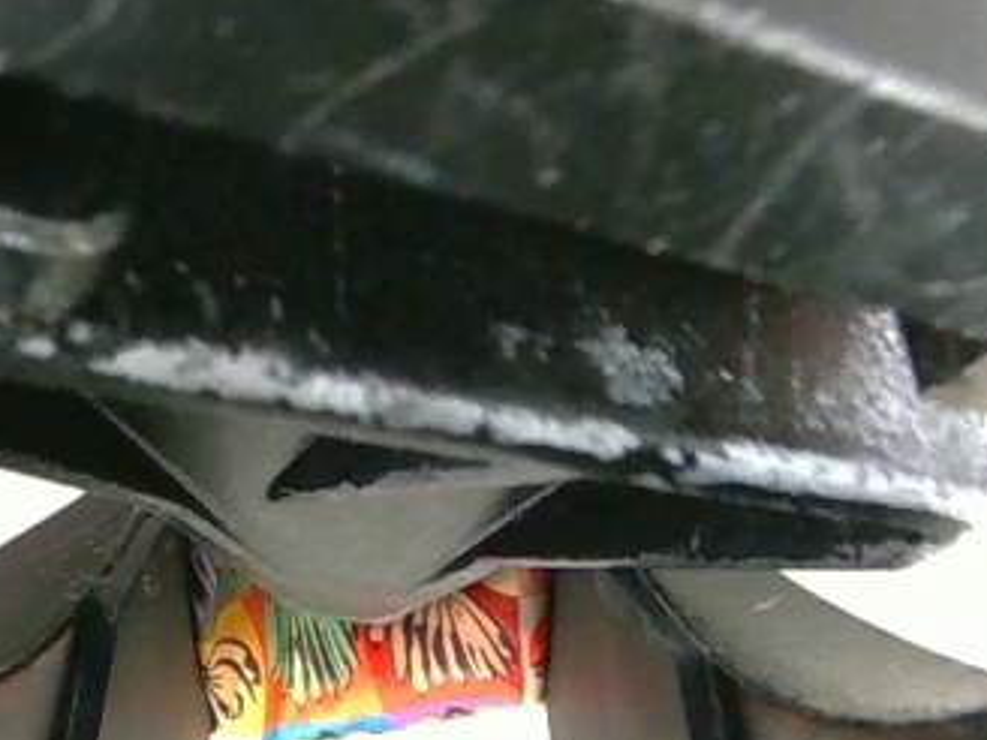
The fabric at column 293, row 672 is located 34 millimetres from the end effector's fingertips.
